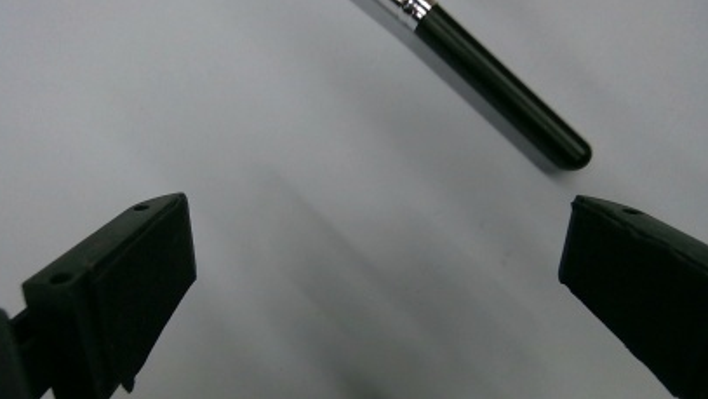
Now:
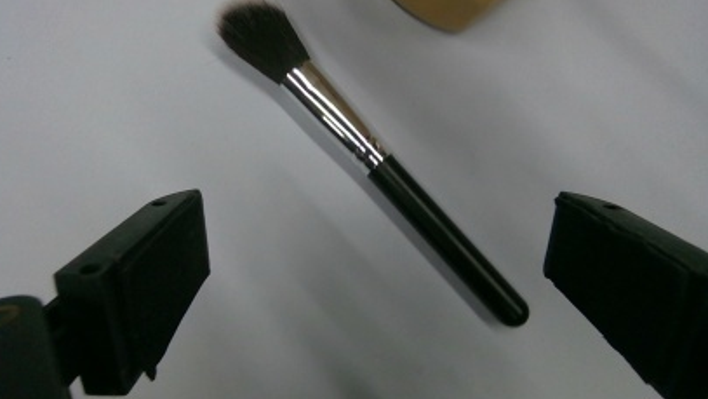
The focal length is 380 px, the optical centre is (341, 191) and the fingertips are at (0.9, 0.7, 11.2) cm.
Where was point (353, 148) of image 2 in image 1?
[397, 2]
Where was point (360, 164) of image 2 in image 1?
[407, 18]
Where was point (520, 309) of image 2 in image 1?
[583, 149]
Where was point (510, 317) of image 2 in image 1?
[571, 158]
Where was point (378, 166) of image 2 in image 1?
[425, 15]
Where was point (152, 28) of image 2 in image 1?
out of view
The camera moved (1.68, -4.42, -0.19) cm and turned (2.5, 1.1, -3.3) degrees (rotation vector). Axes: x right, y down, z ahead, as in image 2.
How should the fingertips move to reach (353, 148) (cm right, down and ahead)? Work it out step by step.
Same point in image 1: (397, 2)
Lens distortion: small
With the camera's turn undone = (397, 2) rotated by (-2.5, -1.1, 3.3) degrees = (399, 26)
Parallax in y = 26 − 148 = -122 px
Pixels from centre = 26 − 191 = -165 px
Depth = (focal length × move down − pixels from centre × move ahead) / parallax = (380 × (-4.42) − (-165) × (-0.19)) / (-122) = (-1679.6 − 31.35) / (-122) = -1710.95 / (-122) = 14.0 cm
Right of the camera = (x − centre x) × depth / focal length = (353 − 341) × 14.0 / 380 = 0.4 cm
Down from the camera = (y − centre y) × depth / focal length = (148 − 191) × 14.0 / 380 = -1.6 cm
From the fingertips = (right, down, depth) − fingertips = (0.4, -1.6, 14.0) − (0.9, 0.7, 11.2) = (-0.5, -2.3, 2.8) cm
Between the fingers? no
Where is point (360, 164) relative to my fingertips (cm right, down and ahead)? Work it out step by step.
Same point in image 1: (407, 18)
Lens distortion: small
With the camera's turn undone = (407, 18) rotated by (-2.5, -1.1, 3.3) degrees = (408, 42)
Parallax in y = 42 − 164 = -122 px
Pixels from centre = 42 − 191 = -149 px
Depth = (focal length × move down − pixels from centre × move ahead) / parallax = (380 × (-4.42) − (-149) × (-0.19)) / (-122) = (-1679.6 − 28.31) / (-122) = -1707.91 / (-122) = 14.0 cm
Right of the camera = (x − centre x) × depth / focal length = (360 − 341) × 14.0 / 380 = 0.7 cm
Down from the camera = (y − centre y) × depth / focal length = (164 − 191) × 14.0 / 380 = -1.0 cm
From the fingertips = (right, down, depth) − fingertips = (0.7, -1.0, 14.0) − (0.9, 0.7, 11.2) = (-0.2, -1.7, 2.8) cm
Between the fingers? no
